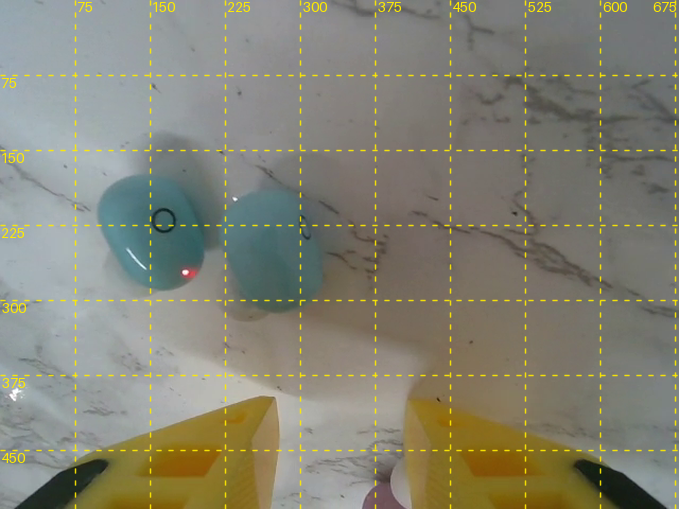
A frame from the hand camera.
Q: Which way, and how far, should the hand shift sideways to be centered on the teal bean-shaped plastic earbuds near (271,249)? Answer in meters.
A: 0.012 metres to the left
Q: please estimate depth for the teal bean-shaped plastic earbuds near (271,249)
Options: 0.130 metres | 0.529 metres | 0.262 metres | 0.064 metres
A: 0.064 metres
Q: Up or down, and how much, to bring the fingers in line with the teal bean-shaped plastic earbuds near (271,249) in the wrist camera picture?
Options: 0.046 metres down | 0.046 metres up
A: 0.046 metres up
